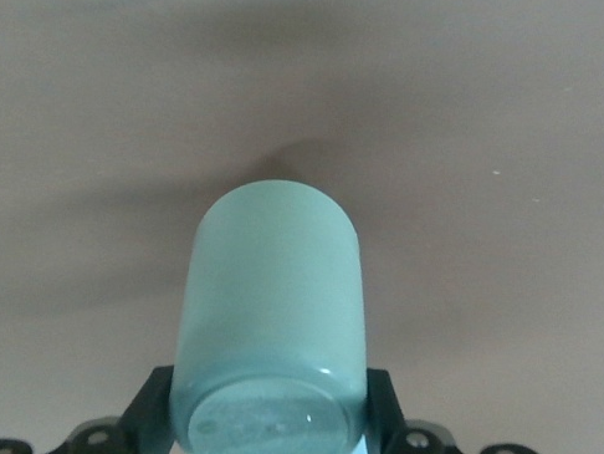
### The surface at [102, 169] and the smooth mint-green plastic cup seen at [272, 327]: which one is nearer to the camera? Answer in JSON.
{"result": "smooth mint-green plastic cup seen at [272, 327]"}

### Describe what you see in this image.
A pale blue-green, rounded cylindrical object is held between dark gripper fingers in front of a plain greyish surface with soft shadows.

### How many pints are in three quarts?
There are six pints in three quarts.

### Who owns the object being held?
The photo can't show that.

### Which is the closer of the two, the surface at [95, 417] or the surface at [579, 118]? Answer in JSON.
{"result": "surface at [579, 118]"}

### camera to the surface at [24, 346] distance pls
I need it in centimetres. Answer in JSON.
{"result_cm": 31.9}

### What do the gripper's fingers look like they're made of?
Probably black plastic.

